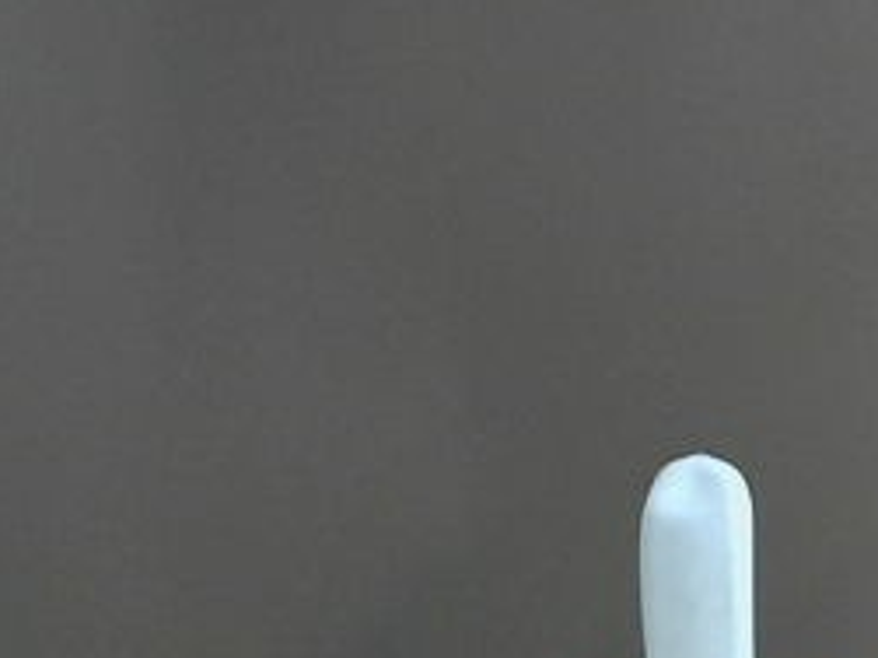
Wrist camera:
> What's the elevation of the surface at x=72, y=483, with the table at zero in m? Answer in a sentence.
Its height is 0.000 m.
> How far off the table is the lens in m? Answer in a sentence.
It's 0.309 m up.
